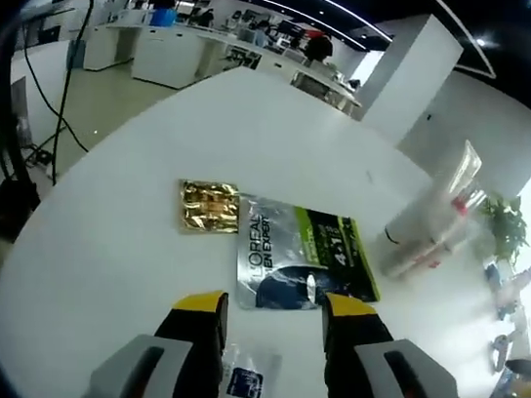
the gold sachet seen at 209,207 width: 0.058 metres
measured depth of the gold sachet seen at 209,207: 0.192 metres
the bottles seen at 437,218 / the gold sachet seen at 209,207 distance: 0.244 metres
